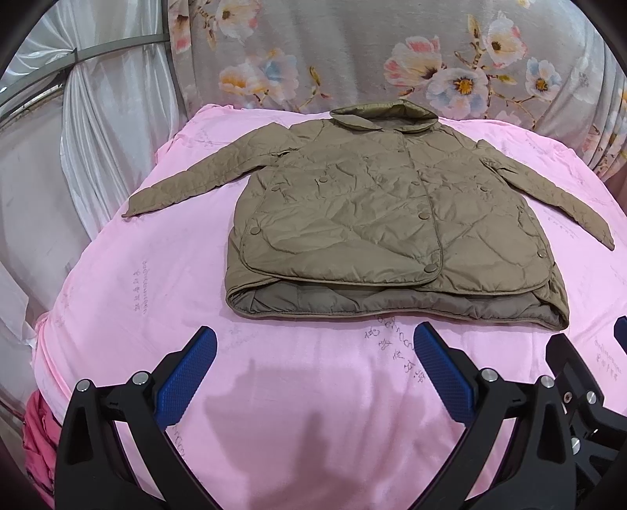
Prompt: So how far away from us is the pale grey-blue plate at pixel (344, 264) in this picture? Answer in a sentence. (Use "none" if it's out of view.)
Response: none

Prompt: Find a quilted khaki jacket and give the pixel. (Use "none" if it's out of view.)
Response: (376, 220)

